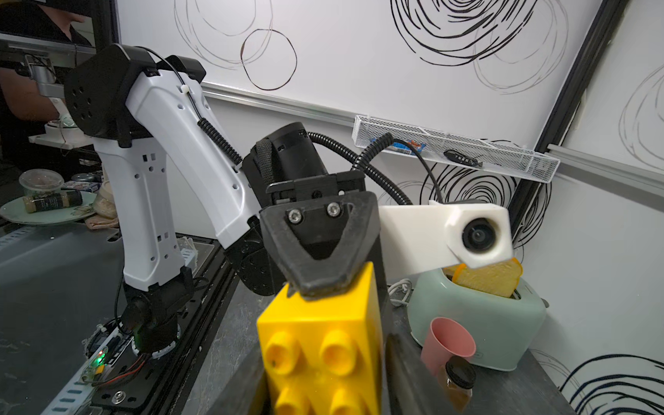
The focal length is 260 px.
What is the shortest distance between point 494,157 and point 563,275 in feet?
0.99

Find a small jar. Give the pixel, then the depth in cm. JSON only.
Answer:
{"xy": [459, 379], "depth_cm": 40.5}

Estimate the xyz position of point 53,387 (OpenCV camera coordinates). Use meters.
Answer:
(-0.403, 0.243, 0.381)

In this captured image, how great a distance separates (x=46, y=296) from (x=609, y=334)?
3.521 ft

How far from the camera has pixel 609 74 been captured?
538mm

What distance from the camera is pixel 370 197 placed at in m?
0.14

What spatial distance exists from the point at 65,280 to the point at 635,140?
3.779ft

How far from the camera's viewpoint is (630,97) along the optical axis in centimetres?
49.8

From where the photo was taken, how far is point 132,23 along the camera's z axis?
553 mm

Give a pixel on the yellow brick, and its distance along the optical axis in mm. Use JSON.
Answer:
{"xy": [325, 353], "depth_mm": 68}

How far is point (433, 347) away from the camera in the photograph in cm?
46.2

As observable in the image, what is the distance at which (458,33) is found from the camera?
21.96 inches

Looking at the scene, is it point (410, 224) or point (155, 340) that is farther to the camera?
point (155, 340)

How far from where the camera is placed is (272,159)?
0.23m

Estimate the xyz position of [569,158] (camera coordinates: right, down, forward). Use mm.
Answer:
(527, -101, 576)

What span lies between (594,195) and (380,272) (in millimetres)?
690

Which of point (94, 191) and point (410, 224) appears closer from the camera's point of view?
point (410, 224)

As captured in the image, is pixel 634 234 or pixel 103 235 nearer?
pixel 634 234

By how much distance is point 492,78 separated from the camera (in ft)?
1.94
